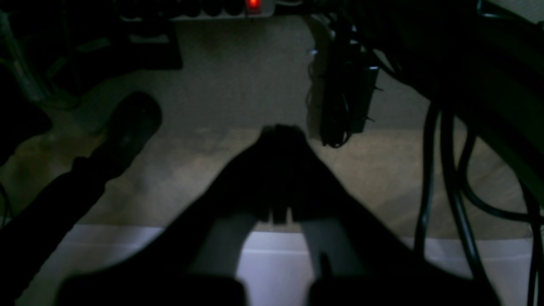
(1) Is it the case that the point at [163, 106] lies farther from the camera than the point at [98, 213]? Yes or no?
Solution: no
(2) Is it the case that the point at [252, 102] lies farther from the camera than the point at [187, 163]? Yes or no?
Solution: no
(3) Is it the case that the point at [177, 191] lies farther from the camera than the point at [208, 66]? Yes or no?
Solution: yes
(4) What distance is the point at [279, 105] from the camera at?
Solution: 56.1 cm
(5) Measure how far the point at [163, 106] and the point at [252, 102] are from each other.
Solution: 22.2 cm
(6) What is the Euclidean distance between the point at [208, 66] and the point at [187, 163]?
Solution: 30.4 cm
